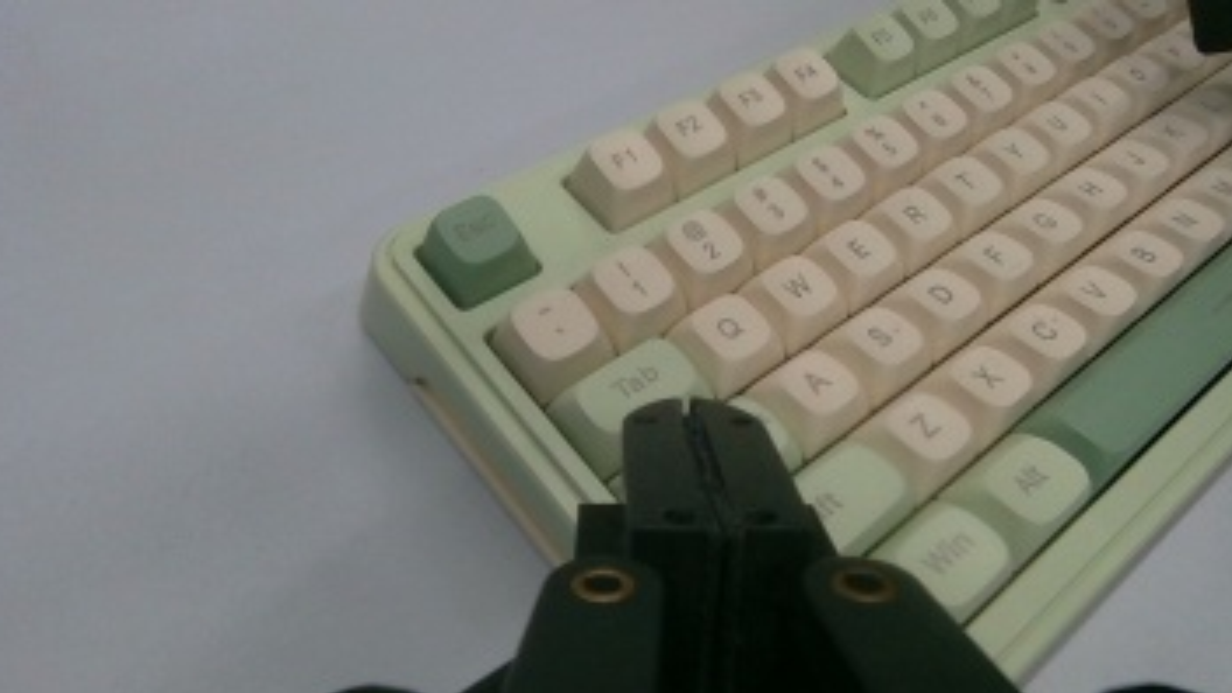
Q1. Estimate the camera's range to the green space bar.
A1. about 145 millimeters

Q2. Can you estimate how wide the green Esc key actually is?
A2. about 18 millimeters

Q3. What's the length of the vector from the keyboard seen at [964, 243] to the green Esc key seen at [474, 253]?
A3. about 108 millimeters

Q4. Looking at this photo, what's the depth of the keyboard?
A4. about 170 millimeters

Q5. How far away does the green Esc key sit from the point where this was shot?
A5. about 148 millimeters

